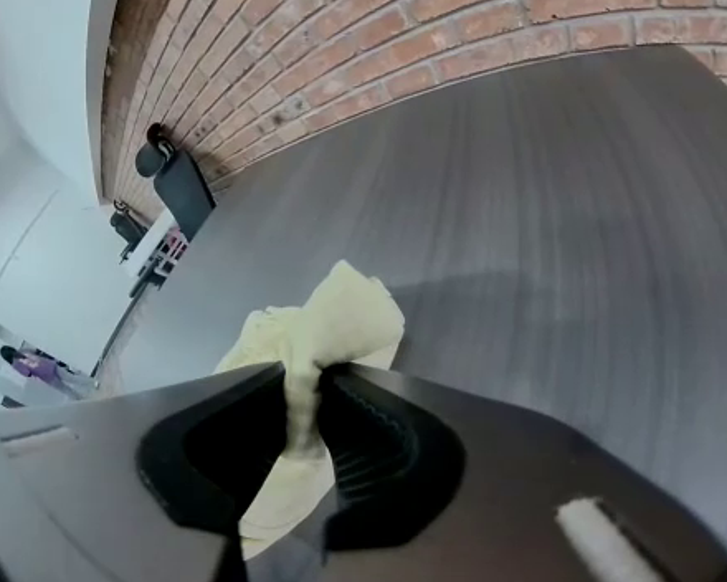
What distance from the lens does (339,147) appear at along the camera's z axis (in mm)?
458

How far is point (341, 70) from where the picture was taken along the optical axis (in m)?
0.39

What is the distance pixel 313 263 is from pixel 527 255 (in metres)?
0.24

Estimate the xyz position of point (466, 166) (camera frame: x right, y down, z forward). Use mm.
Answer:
(130, -143, 275)

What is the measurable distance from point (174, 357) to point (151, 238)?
4.592ft

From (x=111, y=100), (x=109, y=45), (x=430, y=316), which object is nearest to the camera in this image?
(x=430, y=316)

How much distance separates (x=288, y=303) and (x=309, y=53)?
1.659 feet

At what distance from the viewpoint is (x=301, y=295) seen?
306 millimetres

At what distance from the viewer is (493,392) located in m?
0.17

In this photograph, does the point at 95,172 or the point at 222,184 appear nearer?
the point at 222,184

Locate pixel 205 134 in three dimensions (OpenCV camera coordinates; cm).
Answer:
(-55.7, -55.2, 66.5)

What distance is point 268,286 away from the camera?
347mm

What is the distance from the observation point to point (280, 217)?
1.425ft

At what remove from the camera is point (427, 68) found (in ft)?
1.16

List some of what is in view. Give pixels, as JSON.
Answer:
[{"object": "pants", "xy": [323, 334]}]

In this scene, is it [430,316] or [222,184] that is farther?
[222,184]

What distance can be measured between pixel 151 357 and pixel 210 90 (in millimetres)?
745

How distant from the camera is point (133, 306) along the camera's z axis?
9.238 ft
